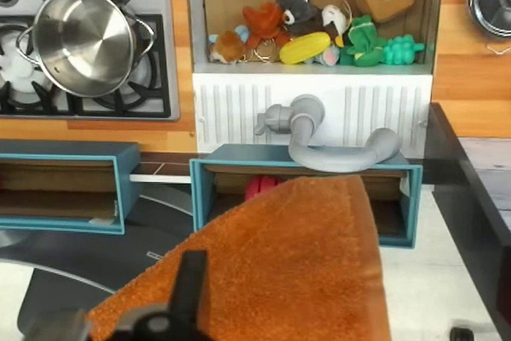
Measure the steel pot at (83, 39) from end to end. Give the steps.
Actual span ≈ 12.1 cm
Endpoints: (53, 82), (114, 3)
Apparent span = √((114 - 53)² + (82 - 3)²) = 100 px
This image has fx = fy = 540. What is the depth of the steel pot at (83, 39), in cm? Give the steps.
Depth = focal length · actual span / apparent span = 540 · 12.1 / 100 = 65.3 cm
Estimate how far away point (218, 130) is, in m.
0.752
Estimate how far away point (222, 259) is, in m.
0.340
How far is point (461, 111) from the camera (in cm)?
69.9
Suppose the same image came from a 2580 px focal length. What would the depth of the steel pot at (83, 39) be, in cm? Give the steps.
Depth = focal length · actual span / apparent span = 2580 · 12.1 / 100 = 312.2 cm
